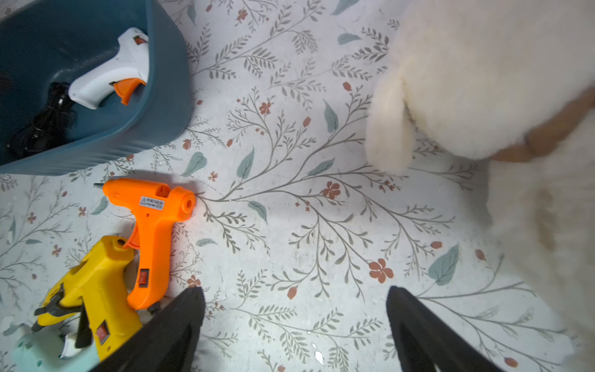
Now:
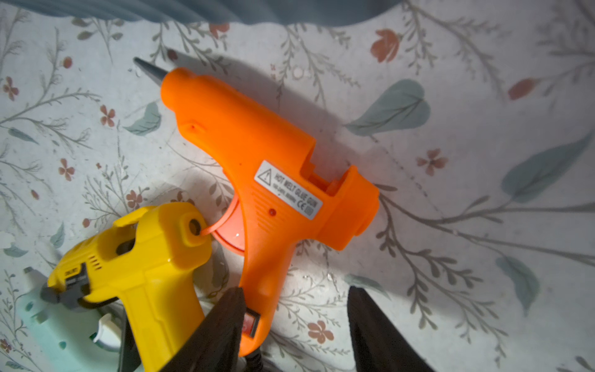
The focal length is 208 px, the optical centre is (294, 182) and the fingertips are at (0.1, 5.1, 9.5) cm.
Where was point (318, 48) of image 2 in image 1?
[165, 152]
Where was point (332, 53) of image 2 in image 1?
[170, 152]
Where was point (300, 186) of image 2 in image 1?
[155, 199]
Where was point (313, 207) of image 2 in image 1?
[161, 205]
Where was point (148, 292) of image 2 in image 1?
[94, 277]
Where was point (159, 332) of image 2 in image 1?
[98, 295]
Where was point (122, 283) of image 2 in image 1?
[81, 282]
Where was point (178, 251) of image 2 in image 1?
[110, 251]
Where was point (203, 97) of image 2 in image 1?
[118, 182]
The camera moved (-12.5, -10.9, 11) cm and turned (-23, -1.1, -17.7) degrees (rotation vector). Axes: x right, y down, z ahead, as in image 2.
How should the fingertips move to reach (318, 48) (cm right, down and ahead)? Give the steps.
Match in image 1: (165, 152)
Lens distortion: small
Without the rotation = (165, 152) rotated by (23, 1.1, 17.7) degrees = (177, 10)
Disparity in x = 177 - 318 = -141 px
Pixels from centre = 177 - 294 = -117 px
Depth = (focal length × move right - pixels from centre × move ahead) / disparity = (208 × (-12.5) - (-117) × 11) / (-141) = (-2600 - (-1287)) / (-141) = -1313 / (-141) = 9.3 cm
Right of the camera ≈ 1.0 cm
Down from the camera ≈ -5.6 cm
From the fingertips = (right, down, depth) - fingertips = (1.0, -5.6, 9.3) - (0.1, 5.1, 9.5) = (0.9, -10.7, -0.2) cm
Between the fingers? no
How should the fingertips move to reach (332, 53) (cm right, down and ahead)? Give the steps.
Match in image 1: (170, 152)
Lens distortion: small
Without the rotation = (170, 152) rotated by (23, 1.1, 17.7) degrees = (183, 12)
Disparity in x = 183 - 332 = -149 px
Pixels from centre = 183 - 294 = -111 px
Depth = (focal length × move right - pixels from centre × move ahead) / disparity = (208 × (-12.5) - (-111) × 11) / (-149) = (-2600 - (-1221)) / (-149) = -1379 / (-149) = 9.3 cm
Right of the camera ≈ 1.7 cm
Down from the camera ≈ -5.3 cm
From the fingertips = (right, down, depth) - fingertips = (1.7, -5.3, 9.3) - (0.1, 5.1, 9.5) = (1.6, -10.4, -0.2) cm
Between the fingers? no
